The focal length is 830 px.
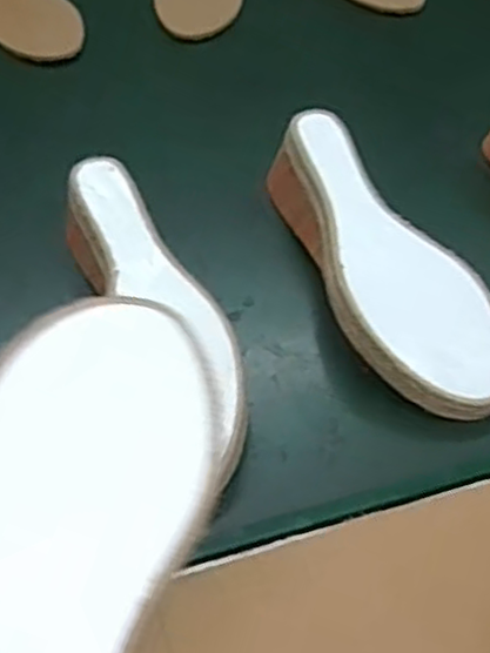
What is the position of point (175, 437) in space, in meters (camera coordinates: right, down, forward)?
(-0.025, 0.039, 0.294)

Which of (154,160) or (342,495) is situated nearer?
(342,495)

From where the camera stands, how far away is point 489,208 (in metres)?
0.643

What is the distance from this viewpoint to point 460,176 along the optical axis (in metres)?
0.668

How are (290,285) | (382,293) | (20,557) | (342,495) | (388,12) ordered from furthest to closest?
(388,12) → (290,285) → (382,293) → (342,495) → (20,557)

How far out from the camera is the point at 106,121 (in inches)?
26.85

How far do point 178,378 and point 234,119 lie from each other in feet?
1.427

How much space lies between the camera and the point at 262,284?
574 mm

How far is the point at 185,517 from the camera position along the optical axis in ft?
0.903

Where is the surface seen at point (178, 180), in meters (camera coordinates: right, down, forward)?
(-0.050, -0.108, 0.624)

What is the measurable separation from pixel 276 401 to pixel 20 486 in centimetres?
26.4

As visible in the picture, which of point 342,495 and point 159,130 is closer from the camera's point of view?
point 342,495

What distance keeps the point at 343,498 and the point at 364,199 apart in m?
0.199

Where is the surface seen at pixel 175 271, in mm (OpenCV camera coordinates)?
(-42, -33, 510)

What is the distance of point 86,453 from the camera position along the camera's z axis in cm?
27.8

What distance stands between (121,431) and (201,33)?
1.887ft

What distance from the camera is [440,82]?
2.449ft

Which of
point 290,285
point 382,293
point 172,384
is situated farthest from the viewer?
point 290,285

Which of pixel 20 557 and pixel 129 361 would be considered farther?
pixel 129 361

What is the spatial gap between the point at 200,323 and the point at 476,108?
377 mm

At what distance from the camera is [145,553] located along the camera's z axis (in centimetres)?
26.4

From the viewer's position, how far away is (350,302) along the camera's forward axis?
50.8cm

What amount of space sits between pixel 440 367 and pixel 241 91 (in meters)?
0.343
